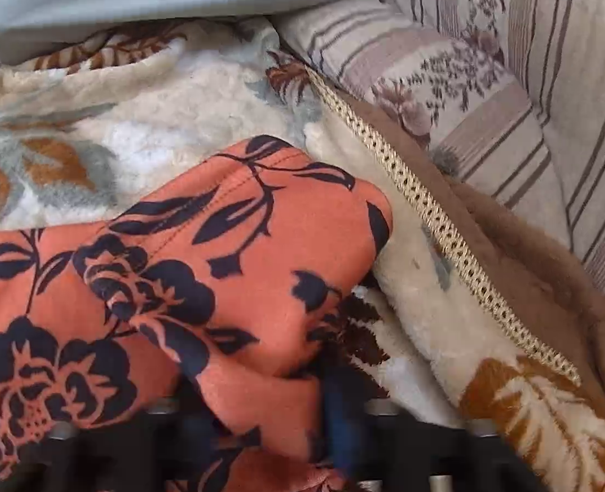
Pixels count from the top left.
Does the cream blanket at (54, 151) appear closer to the camera than pixel (192, 29) in this picture? Answer yes or no.
Answer:
yes
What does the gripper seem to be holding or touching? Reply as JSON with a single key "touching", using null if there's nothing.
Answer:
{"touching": "orange floral fabric"}
What's the distance to the orange garment at (131, 305) from the camera position? No need to be exact.
Answer:
roughly 98 mm
Can you tell how far pixel (218, 381) is from the camera? No need to be exact.
Answer:
roughly 84 mm
Depth comparison between pixel (4, 208) and pixel (198, 334): which is farther?
Answer:
pixel (4, 208)
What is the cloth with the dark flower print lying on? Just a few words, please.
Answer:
On a plush cream blanket
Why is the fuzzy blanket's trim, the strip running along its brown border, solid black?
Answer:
The trim isn't solid black; it's a cream or pale gold woven-looking strip with small dark gaps.
